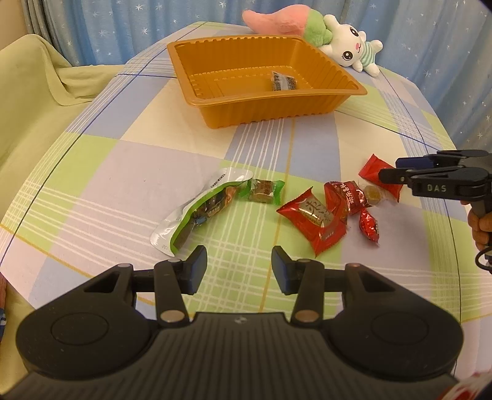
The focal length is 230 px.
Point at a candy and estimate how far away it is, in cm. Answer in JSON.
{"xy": [322, 228], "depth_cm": 20.0}
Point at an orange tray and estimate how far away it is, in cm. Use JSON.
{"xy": [224, 74], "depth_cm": 38.1}
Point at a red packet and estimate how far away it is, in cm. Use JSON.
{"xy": [369, 172], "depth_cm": 27.4}
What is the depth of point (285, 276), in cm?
10.0
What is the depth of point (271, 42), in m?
0.375
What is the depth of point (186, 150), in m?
0.275
